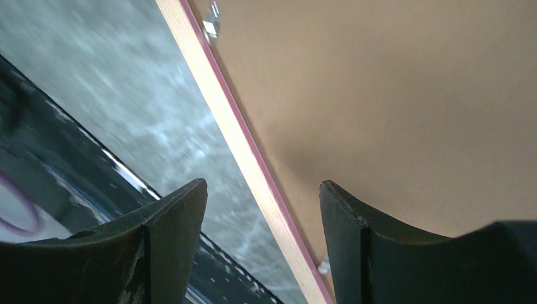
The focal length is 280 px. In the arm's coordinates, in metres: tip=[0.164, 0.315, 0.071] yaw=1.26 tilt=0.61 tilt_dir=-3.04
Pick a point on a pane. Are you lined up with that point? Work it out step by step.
Pane: pixel (92, 49)
Spot straight below the gripper: (285, 155)
Offset right in the image: about -0.160 m
Offset up in the image: about 0.074 m
Image right, in the arm's axes = (cos(yaw), sin(yaw)) = (cos(1.26), sin(1.26)) = (0.306, 0.952)
Image up, in the arm's axes = (-sin(yaw), cos(yaw)) = (-0.952, 0.306)
Move = offset right * image right + offset up * image up = -0.160 * (0.306, 0.952) + 0.074 * (-0.952, 0.306) = (-0.119, -0.130) m
New position = tip + move = (0.164, 0.315) + (-0.119, -0.130) = (0.045, 0.185) m
Length of the move = sqrt((-0.119)^2 + (-0.130)^2) = 0.176 m
Lined up (within 0.02 m)? 0.176 >= 0.02, so no
